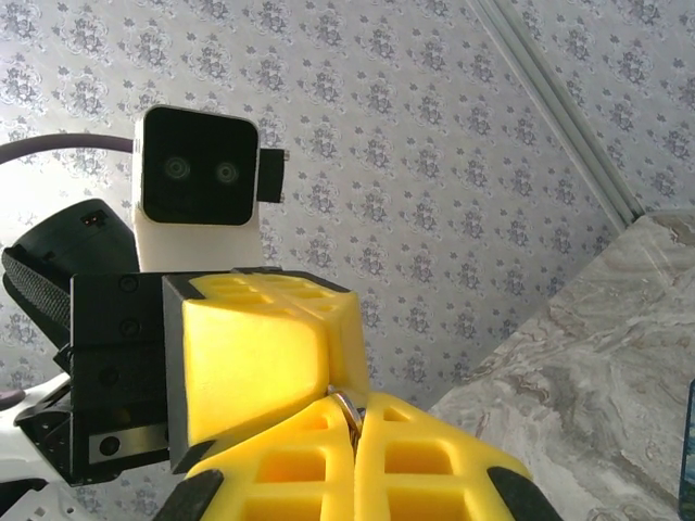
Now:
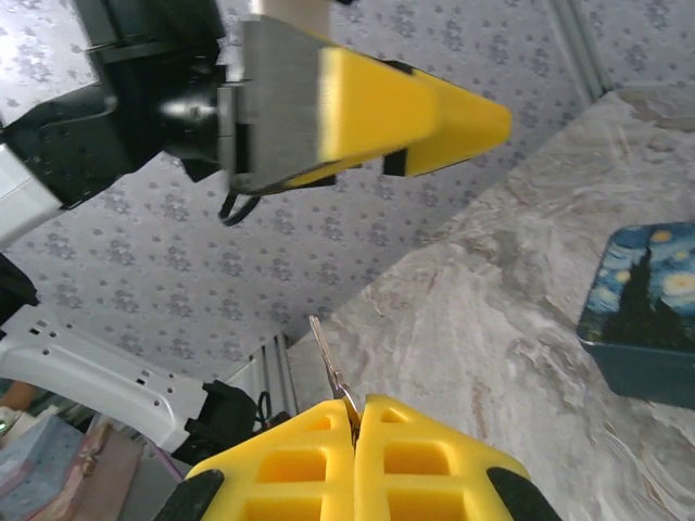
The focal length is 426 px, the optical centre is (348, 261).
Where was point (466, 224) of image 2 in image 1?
[510, 358]
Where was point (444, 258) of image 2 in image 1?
[491, 399]
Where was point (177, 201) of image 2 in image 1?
hidden
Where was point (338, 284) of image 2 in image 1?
hidden
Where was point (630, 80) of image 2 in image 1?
[662, 204]
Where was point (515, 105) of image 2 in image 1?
[545, 233]
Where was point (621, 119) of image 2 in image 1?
[662, 244]
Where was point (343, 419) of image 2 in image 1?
on the gripper
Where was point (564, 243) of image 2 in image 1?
[628, 383]
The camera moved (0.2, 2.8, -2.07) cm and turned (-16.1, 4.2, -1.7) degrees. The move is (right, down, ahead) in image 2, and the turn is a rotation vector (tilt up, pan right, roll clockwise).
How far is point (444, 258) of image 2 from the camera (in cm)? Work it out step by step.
In image 1: (491, 399)
Lens distortion: small
Corrected for the turn = (491, 399) rotated by (16.1, -4.2, 1.7) degrees = (449, 277)
Parallax in y = 277 − 258 = 19 px
Pixels from centre = 277 − 261 = 16 px
Depth = (focal length × move down − pixels from centre × move ahead) / parallax = (426 × 2.8 − 16 × (-2.07)) / 19 = (1192.8 − (-33.12)) / 19 = 1225.92 / 19 = 64.5 cm
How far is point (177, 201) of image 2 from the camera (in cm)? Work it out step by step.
In image 1: hidden, so can't triangulate
Depth by eye ≈ 67.3 cm
